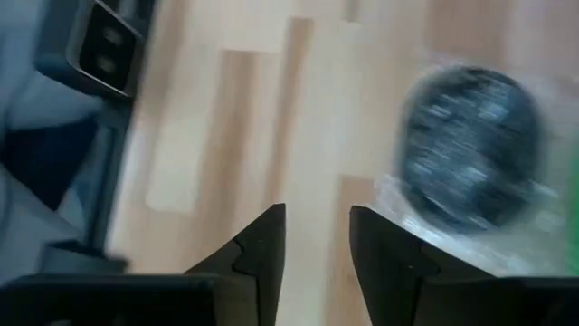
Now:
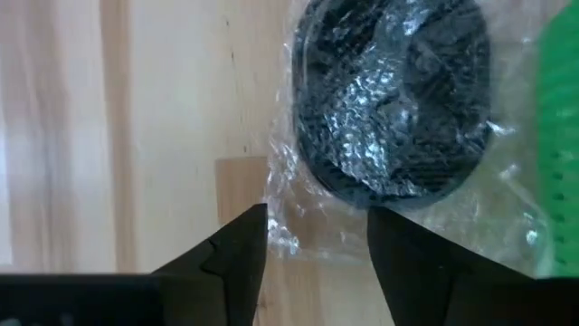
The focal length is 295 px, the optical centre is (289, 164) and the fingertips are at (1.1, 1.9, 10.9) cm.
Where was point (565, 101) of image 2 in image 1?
out of view
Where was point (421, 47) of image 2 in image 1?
[496, 129]
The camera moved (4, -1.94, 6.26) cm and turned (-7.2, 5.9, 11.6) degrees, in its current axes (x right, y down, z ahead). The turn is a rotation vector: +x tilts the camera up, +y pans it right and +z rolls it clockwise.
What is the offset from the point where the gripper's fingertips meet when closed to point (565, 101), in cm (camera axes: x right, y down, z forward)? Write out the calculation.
Same point in image 1: out of view, so can't triangulate
Estimated depth: about 10.0 cm
Right of the camera = (x - centre x) * depth / focal length = (565 - 289) * 10.0 / 295 = 9.4 cm
Down from the camera = (y - centre y) * depth / focal length = (101 - 164) * 10.0 / 295 = -2.1 cm
From the fingertips = (right, down, depth) - fingertips = (9.4, -2.1, 10.0) - (1.1, 1.9, 10.9) = (8.3, -4.0, -0.9) cm
Between the fingers? no
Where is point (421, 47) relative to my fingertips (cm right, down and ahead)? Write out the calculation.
Same point in image 1: (496, 129)
Lens distortion: small, but there's too little parallax to triangulate reliably
Estimated depth: about 11.1 cm
Right of the camera = (x - centre x) * depth / focal length = (421 - 289) * 11.1 / 295 = 5.0 cm
Down from the camera = (y - centre y) * depth / focal length = (47 - 164) * 11.1 / 295 = -4.4 cm
From the fingertips = (right, down, depth) - fingertips = (5.0, -4.4, 11.1) - (1.1, 1.9, 10.9) = (3.9, -6.3, 0.2) cm
Between the fingers? no
